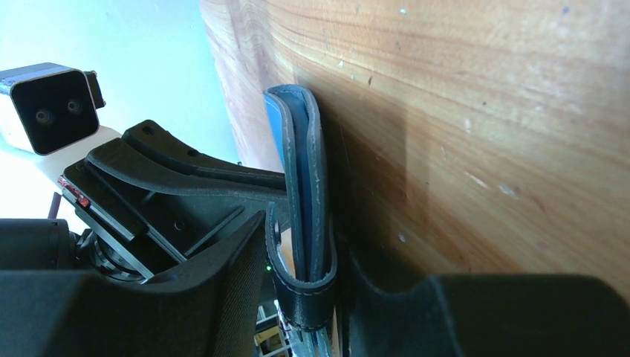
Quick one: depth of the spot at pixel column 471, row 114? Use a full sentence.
Seen from the camera, the spot at pixel column 471, row 114 lies at a depth of 5.7 centimeters.
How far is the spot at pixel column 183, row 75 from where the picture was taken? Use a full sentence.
The spot at pixel column 183, row 75 lies at roughly 58.2 centimeters from the camera.
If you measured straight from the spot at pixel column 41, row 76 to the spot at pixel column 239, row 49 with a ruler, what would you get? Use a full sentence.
The real-world distance between the spot at pixel column 41, row 76 and the spot at pixel column 239, row 49 is approximately 14.4 centimeters.
